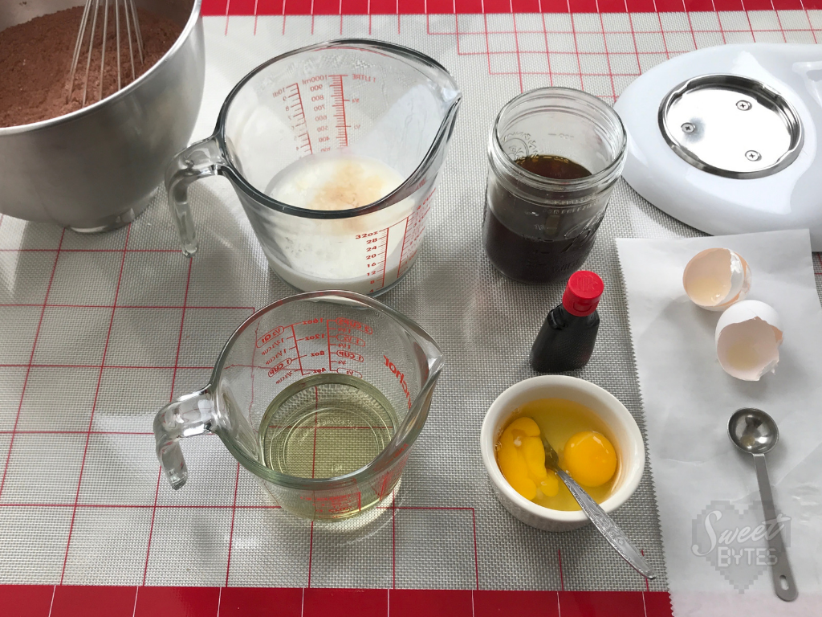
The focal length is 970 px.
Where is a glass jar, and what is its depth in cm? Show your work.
Location: (543, 203)
Edge pixels: (523, 280), (573, 90)
Span in the image = sqrt((573 - 523)^2 + (280 - 90)^2) = 196 px
Real span: about 12.5 cm
Depth = focal length * real span / span in the image = 970 * 12.5 / 196 = 61.9 cm
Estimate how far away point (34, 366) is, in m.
0.628
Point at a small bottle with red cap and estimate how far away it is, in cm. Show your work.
Location: (570, 327)
Edge pixels: (549, 372), (594, 272)
Span in the image = sqrt((594 - 549)^2 + (372 - 272)^2) = 110 px
Real span: about 6.5 cm
Depth = focal length * real span / span in the image = 970 * 6.5 / 110 = 57.3 cm
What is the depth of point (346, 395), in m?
0.600
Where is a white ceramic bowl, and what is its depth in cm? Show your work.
Location: (616, 435)
Edge pixels: (481, 446), (644, 446)
Span in the image = 644 - 481 = 163 px
Real span: about 9.3 cm
Depth = focal length * real span / span in the image = 970 * 9.3 / 163 = 55.3 cm
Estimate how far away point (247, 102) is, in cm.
60.5
